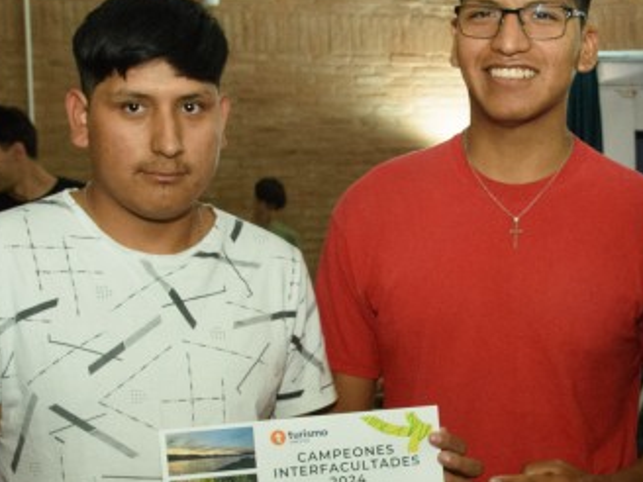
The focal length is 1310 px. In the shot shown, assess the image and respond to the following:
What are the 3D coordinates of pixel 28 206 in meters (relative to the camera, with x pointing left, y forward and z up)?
(0.51, 2.42, 0.06)

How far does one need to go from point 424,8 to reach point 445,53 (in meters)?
0.48

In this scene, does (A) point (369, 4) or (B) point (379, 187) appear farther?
(A) point (369, 4)

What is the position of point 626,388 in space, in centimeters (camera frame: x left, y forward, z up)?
(-62, 260, -30)

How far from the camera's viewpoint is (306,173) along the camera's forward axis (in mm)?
11522

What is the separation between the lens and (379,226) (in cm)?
266

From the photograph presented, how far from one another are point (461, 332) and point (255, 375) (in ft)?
1.41

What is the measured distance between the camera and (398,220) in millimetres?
2656

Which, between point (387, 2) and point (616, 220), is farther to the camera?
point (387, 2)

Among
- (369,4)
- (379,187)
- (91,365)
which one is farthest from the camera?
(369,4)

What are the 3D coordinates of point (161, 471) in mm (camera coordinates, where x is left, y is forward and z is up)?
(267, 2235, -390)

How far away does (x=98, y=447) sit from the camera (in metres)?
2.24

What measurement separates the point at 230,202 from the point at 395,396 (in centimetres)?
863

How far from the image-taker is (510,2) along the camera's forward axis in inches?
103

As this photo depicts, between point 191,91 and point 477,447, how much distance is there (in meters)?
0.86

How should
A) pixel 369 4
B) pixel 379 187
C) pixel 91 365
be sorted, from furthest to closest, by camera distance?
pixel 369 4, pixel 379 187, pixel 91 365

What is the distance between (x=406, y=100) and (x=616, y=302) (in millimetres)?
9400

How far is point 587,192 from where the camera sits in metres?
2.63

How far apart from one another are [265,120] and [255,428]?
9.26 metres

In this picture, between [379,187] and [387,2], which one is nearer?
[379,187]

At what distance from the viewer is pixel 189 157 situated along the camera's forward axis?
234 cm

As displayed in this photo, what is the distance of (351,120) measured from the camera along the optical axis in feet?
38.3

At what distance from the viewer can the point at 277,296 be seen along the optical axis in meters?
2.42
